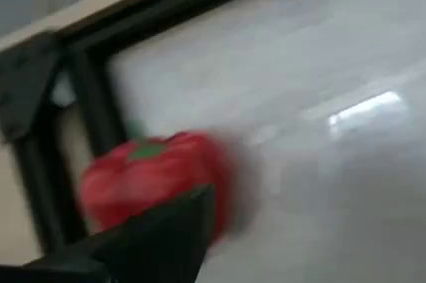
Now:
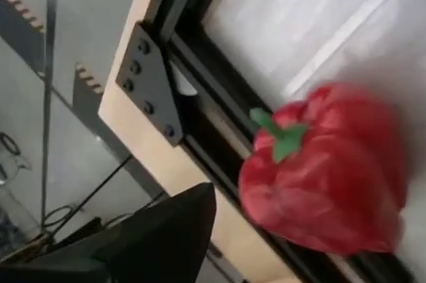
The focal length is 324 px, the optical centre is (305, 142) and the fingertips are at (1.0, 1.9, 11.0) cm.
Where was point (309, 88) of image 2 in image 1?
[178, 132]
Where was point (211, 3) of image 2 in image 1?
[125, 49]
